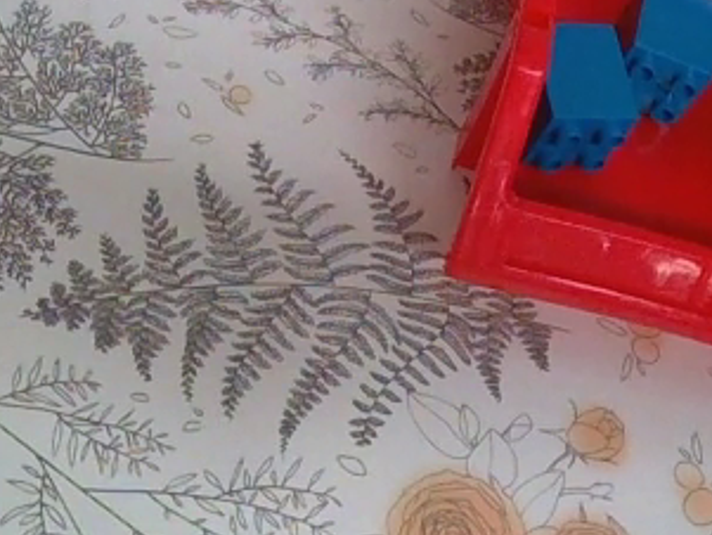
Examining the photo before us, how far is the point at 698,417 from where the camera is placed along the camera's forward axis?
29.3cm

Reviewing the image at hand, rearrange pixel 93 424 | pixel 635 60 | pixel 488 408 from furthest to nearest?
pixel 635 60 > pixel 488 408 > pixel 93 424

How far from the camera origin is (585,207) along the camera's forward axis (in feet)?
1.039

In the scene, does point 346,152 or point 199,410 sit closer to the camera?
point 199,410

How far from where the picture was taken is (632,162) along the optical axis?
328mm

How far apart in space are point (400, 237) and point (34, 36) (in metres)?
0.139

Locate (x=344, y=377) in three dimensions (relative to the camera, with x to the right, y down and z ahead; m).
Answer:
(-0.003, 0.033, 0.279)

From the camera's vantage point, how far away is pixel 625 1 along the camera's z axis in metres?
0.362

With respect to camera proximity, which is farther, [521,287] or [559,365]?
[559,365]

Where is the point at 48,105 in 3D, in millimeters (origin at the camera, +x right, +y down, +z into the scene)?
(-98, -52, 301)

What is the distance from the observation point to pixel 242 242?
292mm

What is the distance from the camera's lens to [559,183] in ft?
1.046

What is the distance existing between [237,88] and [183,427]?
0.118 m

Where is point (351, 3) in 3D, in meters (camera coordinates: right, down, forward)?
(-0.002, -0.098, 0.341)

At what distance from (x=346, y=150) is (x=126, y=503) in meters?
0.132

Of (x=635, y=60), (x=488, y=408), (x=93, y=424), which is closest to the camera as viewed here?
(x=93, y=424)

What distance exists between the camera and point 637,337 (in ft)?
0.991

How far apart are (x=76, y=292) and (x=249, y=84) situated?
3.67 inches

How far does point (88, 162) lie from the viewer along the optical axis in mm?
295

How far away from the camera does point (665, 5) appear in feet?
1.050

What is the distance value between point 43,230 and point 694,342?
0.695ft

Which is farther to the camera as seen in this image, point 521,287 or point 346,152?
point 346,152

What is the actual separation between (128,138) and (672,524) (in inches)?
8.23
